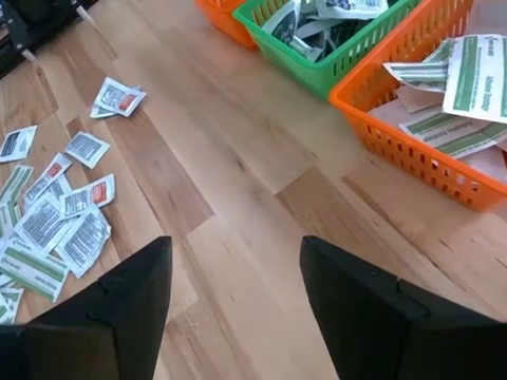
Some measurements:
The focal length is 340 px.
Before grasping the green strip at (39, 265), what lateral and vertical alignment move is needed?
Answer: Adjust 6.6 inches left and 4.8 inches down.
in gripper frame, up/down to the orange basket at (436, 21)?
Answer: 3.2 inches up.
The green basket at (319, 75): how far in front of the fingers, along the direction the hand points?
Answer: The green basket at (319, 75): 5.9 inches.
From where this photo was taken, how far away is the orange basket at (436, 21)?
Answer: It's 8.9 inches away.
Operator question: how far should I jog the arm left/right and up/down to center on the green basket at (319, 75)?
Answer: It needs 2.6 inches right and 1.8 inches up.
How much more forward travel do the fingers need to be level with the white printed packet at (87, 148)?
Answer: Close to 10.3 inches.
State the lateral offset of the white printed packet at (87, 148) with respect to the gripper tips.
Answer: About 5.6 inches left.
Is the orange basket at (436, 21) further left than the gripper is? Return a boolean.
Answer: False
